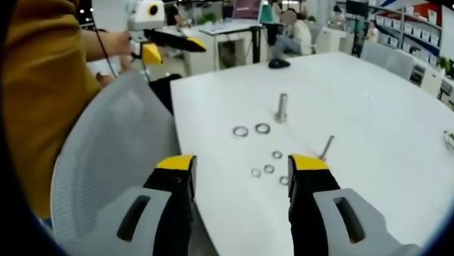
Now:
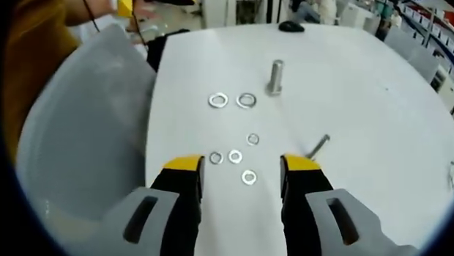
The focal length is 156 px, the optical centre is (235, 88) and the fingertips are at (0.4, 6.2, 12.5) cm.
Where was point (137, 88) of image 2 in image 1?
[159, 131]
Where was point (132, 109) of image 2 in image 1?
[159, 150]
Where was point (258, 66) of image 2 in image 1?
[262, 100]
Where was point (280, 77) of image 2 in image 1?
[285, 107]
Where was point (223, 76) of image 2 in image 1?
[237, 112]
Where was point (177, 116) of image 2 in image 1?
[208, 149]
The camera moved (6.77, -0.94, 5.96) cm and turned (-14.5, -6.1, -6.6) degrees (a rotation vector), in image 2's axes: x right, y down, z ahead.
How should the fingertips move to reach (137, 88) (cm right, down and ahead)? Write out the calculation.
In image 1: (159, 131)
Lens distortion: too large to triangulate
Depth by eye ≈ 27.2 cm
Right of the camera ≈ -20.1 cm
Down from the camera ≈ 0.1 cm
From the fingertips = (right, down, depth) − fingertips = (-20.1, 0.1, 27.2) − (0.4, 6.2, 12.5) = (-20.5, -6.1, 14.7) cm
Between the fingers? no
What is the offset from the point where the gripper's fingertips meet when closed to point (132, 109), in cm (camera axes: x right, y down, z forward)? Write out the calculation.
In image 1: (159, 150)
Lens distortion: too large to triangulate
Depth by eye ≈ 23.9 cm
Right of the camera ≈ -18.9 cm
Down from the camera ≈ 4.0 cm
From the fingertips = (right, down, depth) − fingertips = (-18.9, 4.0, 23.9) − (0.4, 6.2, 12.5) = (-19.3, -2.2, 11.4) cm
Between the fingers? no
